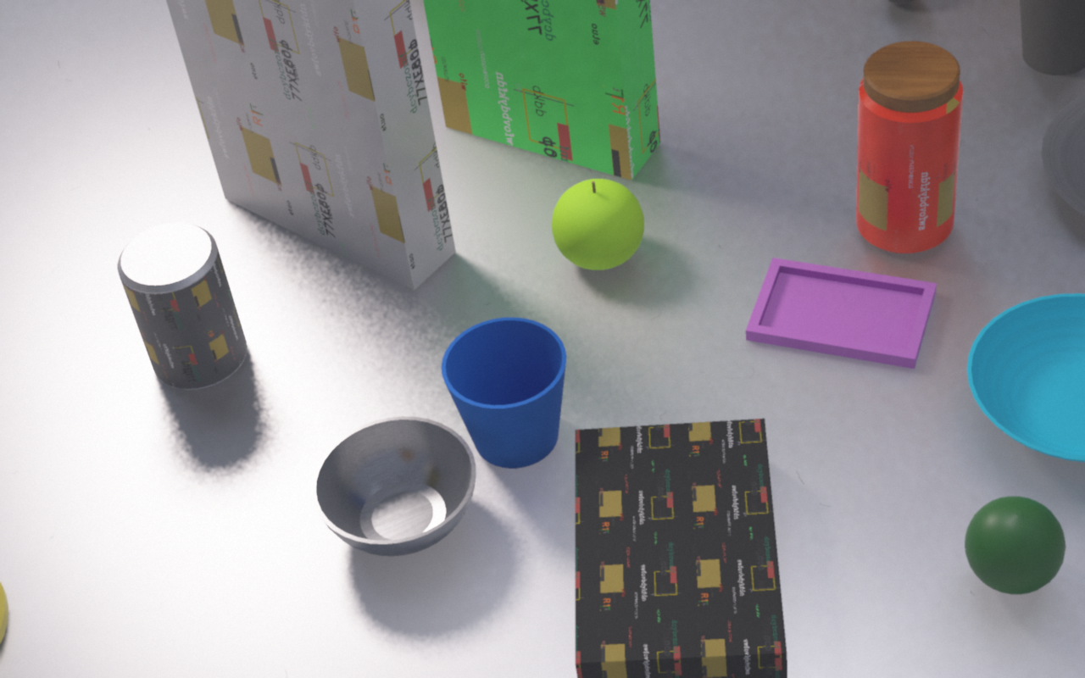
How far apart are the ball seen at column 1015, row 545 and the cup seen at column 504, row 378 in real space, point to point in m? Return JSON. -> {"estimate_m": 0.38}
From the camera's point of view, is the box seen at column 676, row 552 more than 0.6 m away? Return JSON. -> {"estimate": true}
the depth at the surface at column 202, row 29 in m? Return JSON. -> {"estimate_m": 1.43}
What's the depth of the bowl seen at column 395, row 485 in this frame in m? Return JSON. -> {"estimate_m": 1.33}
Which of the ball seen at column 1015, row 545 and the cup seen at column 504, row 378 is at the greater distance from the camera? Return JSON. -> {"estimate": "cup"}
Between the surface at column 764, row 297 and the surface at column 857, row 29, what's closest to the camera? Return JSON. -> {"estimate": "surface at column 764, row 297"}
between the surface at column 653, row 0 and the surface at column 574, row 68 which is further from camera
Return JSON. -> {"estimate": "surface at column 653, row 0"}
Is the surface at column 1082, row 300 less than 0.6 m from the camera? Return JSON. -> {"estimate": false}
